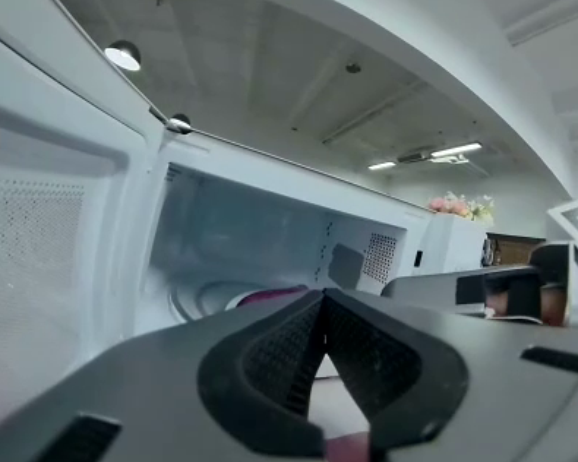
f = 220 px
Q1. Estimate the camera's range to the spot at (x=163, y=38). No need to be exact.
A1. 2.8 m

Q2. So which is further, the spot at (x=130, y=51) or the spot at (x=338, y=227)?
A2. the spot at (x=130, y=51)

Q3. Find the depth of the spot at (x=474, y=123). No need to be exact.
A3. 2.7 m

